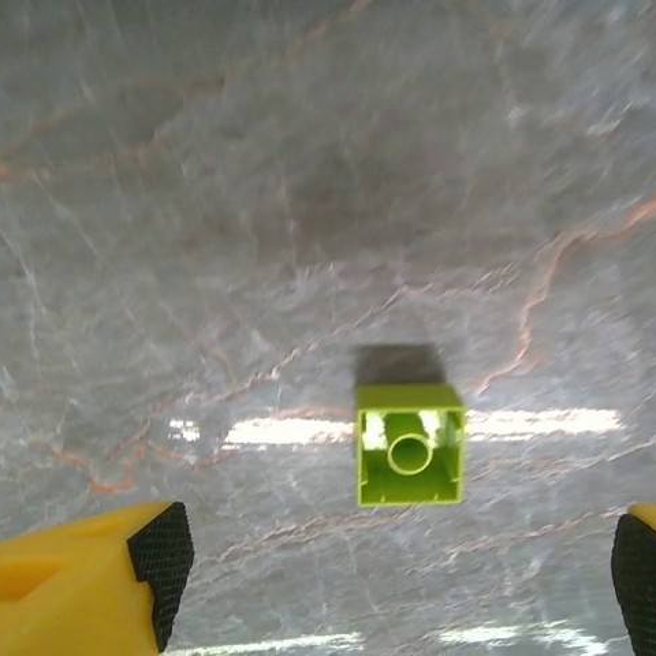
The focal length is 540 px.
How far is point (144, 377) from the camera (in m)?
0.167
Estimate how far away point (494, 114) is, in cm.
15.8
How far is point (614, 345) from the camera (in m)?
0.180
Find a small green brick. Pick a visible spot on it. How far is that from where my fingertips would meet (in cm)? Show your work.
Where the fingertips would meet: at (401, 528), depth ≈ 9.4 cm
Small green brick: at (409, 424), depth ≈ 16.1 cm
Ahead = object depth - fingertip depth = 16.1 - 9.4 = 6.7 cm
Right of the fingertips ≈ 0.3 cm
Down from the fingertips ≈ -0.6 cm
Straight-line distance = √(ahead² + right² + down²) = √(6.7² + 0.3² + (-0.6)²) = 6.7 cm
